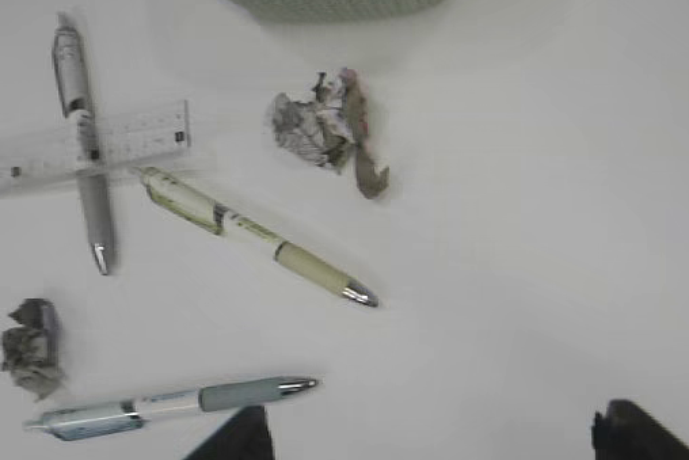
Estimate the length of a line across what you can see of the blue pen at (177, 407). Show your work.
Real size ≈ 14.4 cm
Endpoints: (33, 429), (316, 386)
Size in pixels = sqrt((316 - 33)^2 + (429 - 386)^2) = 286 px
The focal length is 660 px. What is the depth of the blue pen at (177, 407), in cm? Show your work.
Depth = focal length * real size / size in pixels = 660 * 14.4 / 286 = 33.2 cm
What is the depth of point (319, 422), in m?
0.317
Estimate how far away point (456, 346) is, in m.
0.312
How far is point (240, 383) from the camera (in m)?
0.319
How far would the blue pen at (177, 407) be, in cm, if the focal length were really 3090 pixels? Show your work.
Depth = focal length * real size / size in pixels = 3090 * 14.4 / 286 = 155.6 cm
